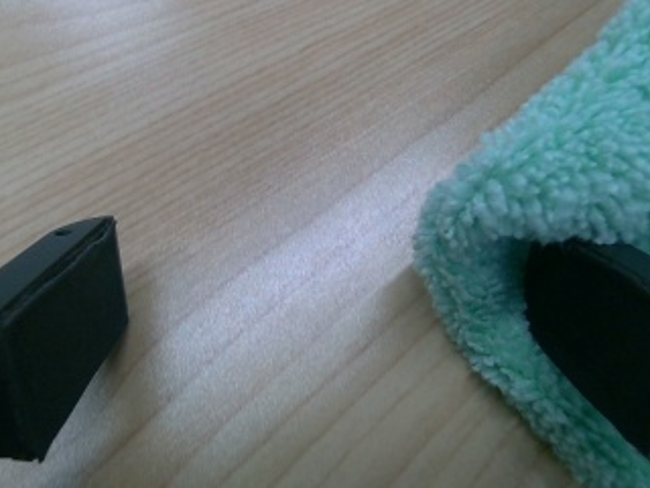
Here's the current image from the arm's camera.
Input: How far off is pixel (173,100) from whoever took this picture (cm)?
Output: 11.9 cm
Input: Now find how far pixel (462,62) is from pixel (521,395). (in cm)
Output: 9.7 cm
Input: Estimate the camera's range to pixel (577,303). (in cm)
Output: 7.9 cm
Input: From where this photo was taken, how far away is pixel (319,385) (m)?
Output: 0.092 m
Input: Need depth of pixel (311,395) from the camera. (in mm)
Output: 91 mm
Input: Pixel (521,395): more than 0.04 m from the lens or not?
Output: yes
